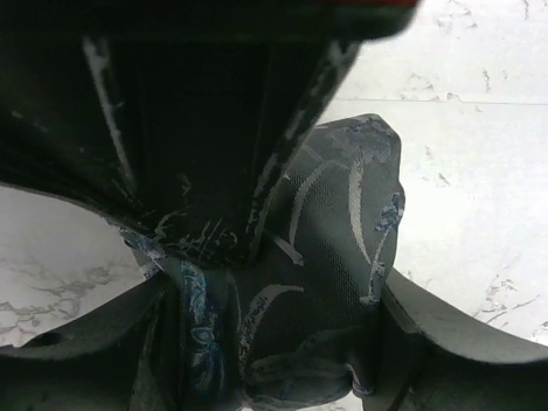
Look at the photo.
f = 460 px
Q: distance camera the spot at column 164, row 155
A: 7.4 centimeters
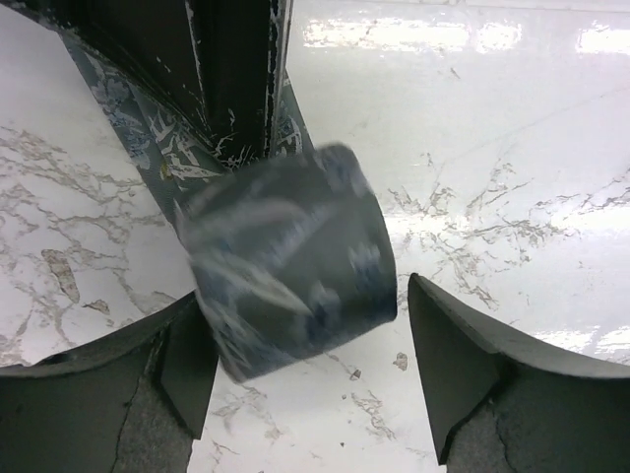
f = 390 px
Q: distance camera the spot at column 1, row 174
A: 15.8 centimeters
